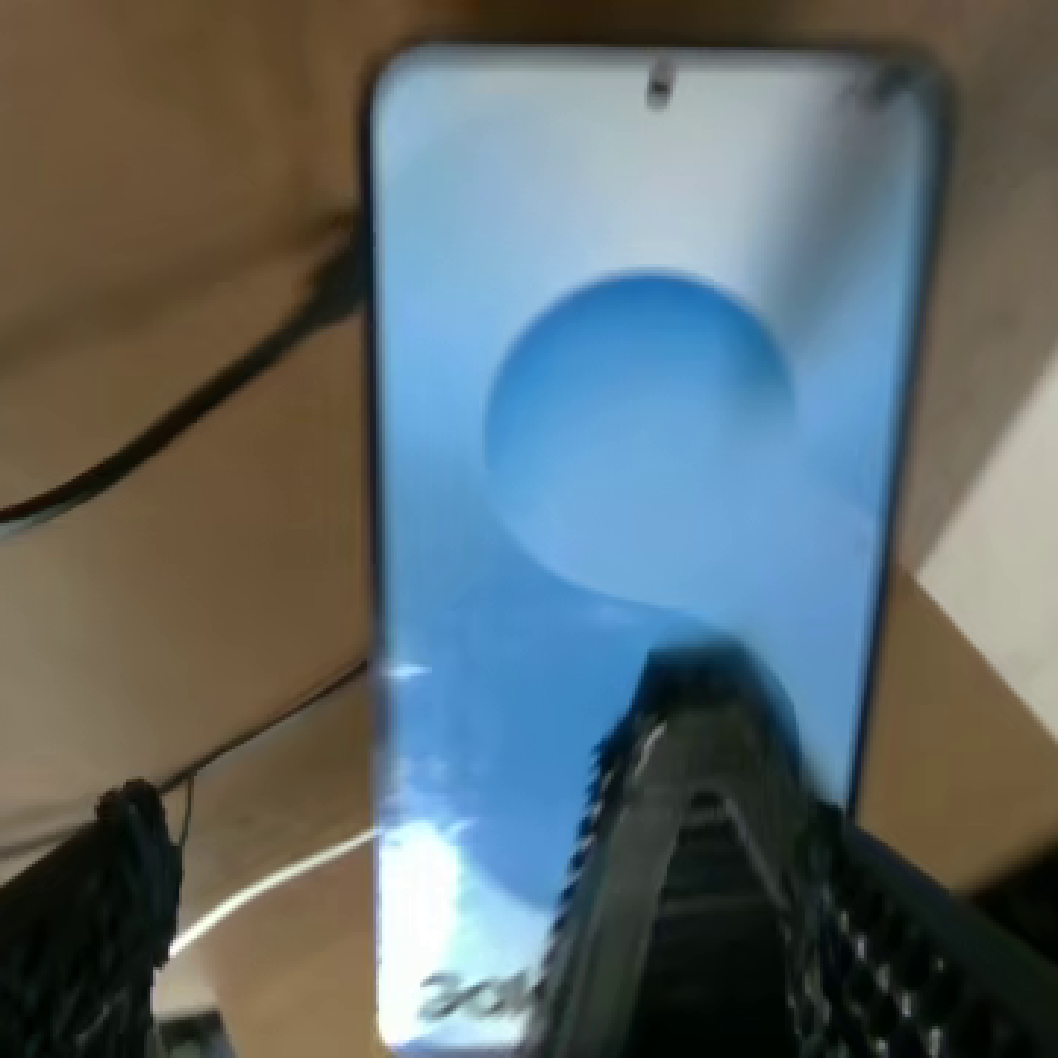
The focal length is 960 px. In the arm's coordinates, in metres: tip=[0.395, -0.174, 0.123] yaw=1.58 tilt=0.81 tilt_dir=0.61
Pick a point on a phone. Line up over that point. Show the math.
Phone: pixel (650, 207)
Going straight down, the gripper lands at: (55, 96)
Offset right in the picture: about 0.057 m
Offset up in the picture: about 0.013 m, ignoring height (the point only appears below the landing spot because of the viewpoint)
Picture right, in the arm's axes = (cos(yaw), sin(yaw)) = (cos(1.58), sin(1.58)) = (-0.009, 1.000)
Picture up, in the arm's axes = (-sin(yaw), cos(yaw)) = (-1.000, -0.009)
Move = offset right * picture right + offset up * picture up = 0.057 * (-0.009, 1.000) + 0.013 * (-1.000, -0.009) = (-0.014, 0.057) m
Goal = tip + move = (0.395, -0.174) + (-0.014, 0.057) = (0.381, -0.117) m
Length of the move = sqrt((-0.014)^2 + 0.057^2) = 0.059 m
Lined up before the move (within 0.02 m)? 0.059 >= 0.02, so no
